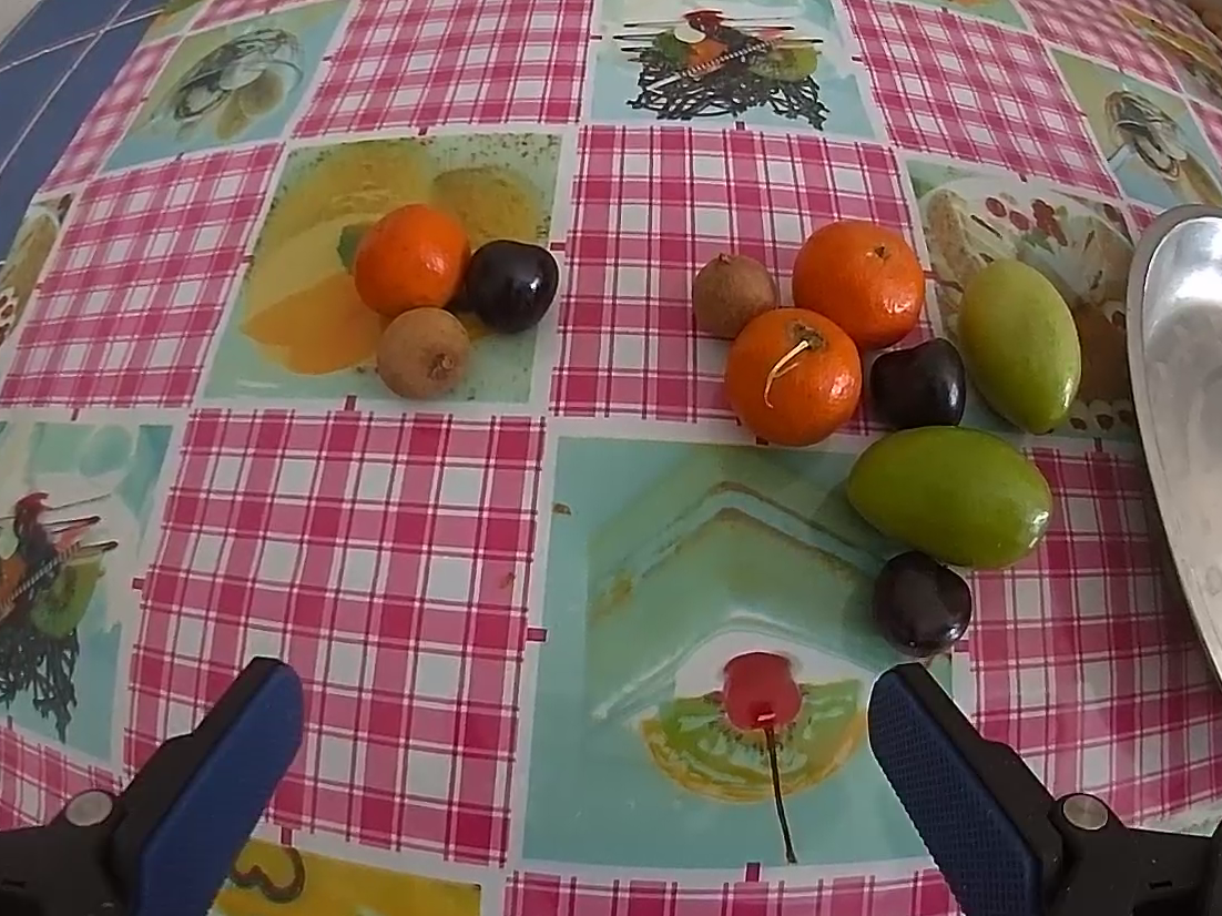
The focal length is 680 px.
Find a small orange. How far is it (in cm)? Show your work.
Position in the image: (793, 376)
Edge pixels: (744, 328), (840, 424)
Span in pixels = √((840 − 744)² + (424 − 328)²) = 136 px
Physical span ≈ 3.5 cm
Distance from the camera = focal length × physical span / span in pixels = 680 × 3.5 / 136 = 17.5 cm
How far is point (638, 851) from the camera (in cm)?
14.8
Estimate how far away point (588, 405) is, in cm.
19.4
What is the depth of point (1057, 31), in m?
0.260
